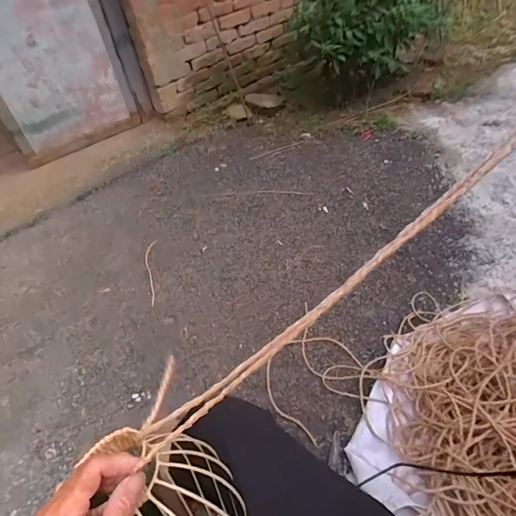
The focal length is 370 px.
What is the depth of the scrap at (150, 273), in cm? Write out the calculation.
Opposite edges: (153, 240), (152, 307)
Real span: about 24.0 cm
Apparent span = sqrt((153 - 152)^2 + (307 - 240)^2) = 67 px
Depth = focal length * real span / apparent span = 370 * 24.0 / 67 = 132.5 cm
